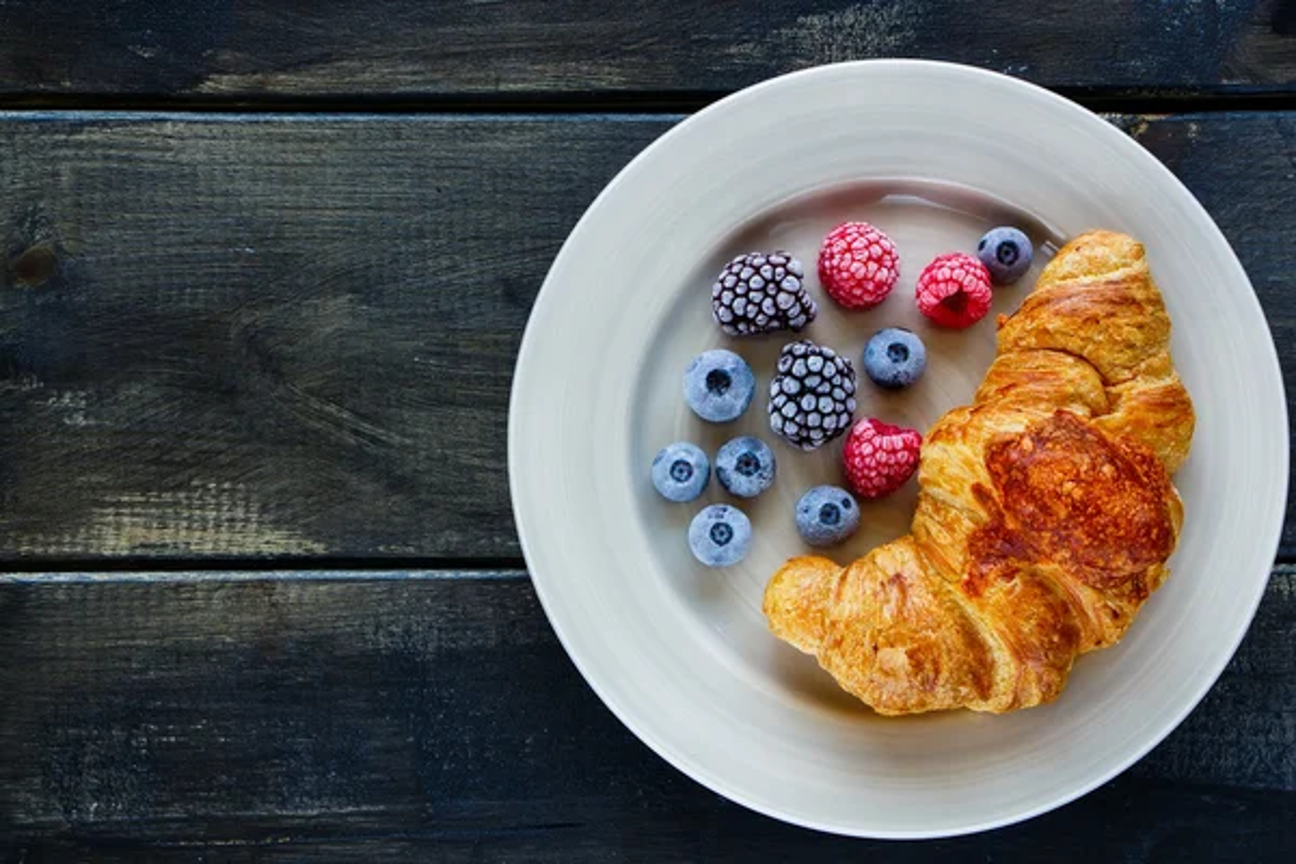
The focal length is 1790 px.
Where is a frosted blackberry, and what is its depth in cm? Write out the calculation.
Pixel: (761, 294)
Opposite edges: (711, 299), (808, 294)
Size in the image = sqrt((808 - 711)^2 + (299 - 294)^2) = 97 px
Real size ≈ 2.6 cm
Distance from the camera = focal length * real size / size in the image = 1790 * 2.6 / 97 = 48.0 cm
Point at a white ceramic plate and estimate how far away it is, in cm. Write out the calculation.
Pixel: (633, 411)
Opposite edges: (841, 832), (893, 61)
Size in the image = sqrt((893 - 841)^2 + (832 - 61)^2) = 773 px
Real size ≈ 20.9 cm
Distance from the camera = focal length * real size / size in the image = 1790 * 20.9 / 773 = 48.4 cm
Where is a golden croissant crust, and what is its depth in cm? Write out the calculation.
Pixel: (1020, 508)
Opposite edges: (882, 711), (1158, 292)
Size in the image = sqrt((1158 - 882)^2 + (711 - 292)^2) = 502 px
Real size ≈ 12.8 cm
Distance from the camera = focal length * real size / size in the image = 1790 * 12.8 / 502 = 45.6 cm
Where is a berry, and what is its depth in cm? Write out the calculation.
Pixel: (811, 396)
Opposite edges: (806, 448), (815, 344)
Size in the image = sqrt((815 - 806)^2 + (448 - 344)^2) = 104 px
Real size ≈ 2.7 cm
Distance from the camera = focal length * real size / size in the image = 1790 * 2.7 / 104 = 46.5 cm
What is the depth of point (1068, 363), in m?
0.46
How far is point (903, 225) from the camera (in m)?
0.50
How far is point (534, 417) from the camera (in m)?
0.48
